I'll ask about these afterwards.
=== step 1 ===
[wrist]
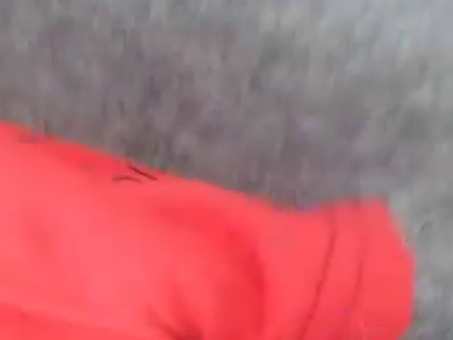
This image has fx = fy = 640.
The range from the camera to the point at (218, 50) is 24.6 centimetres.
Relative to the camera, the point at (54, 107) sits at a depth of 24.5 centimetres.
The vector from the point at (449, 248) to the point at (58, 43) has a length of 16.3 centimetres.
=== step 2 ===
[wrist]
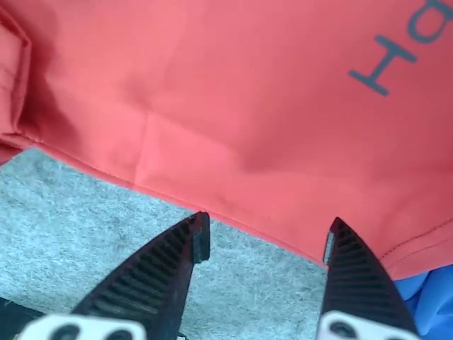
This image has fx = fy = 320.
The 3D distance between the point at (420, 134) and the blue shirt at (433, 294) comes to 9.6 centimetres.
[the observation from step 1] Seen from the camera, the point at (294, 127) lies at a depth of 24.4 centimetres.
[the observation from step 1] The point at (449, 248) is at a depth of 24.1 centimetres.
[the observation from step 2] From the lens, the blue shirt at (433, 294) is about 17.3 centimetres away.
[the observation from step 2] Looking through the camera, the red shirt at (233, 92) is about 13.1 centimetres away.
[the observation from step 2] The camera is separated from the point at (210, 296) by 22.8 centimetres.
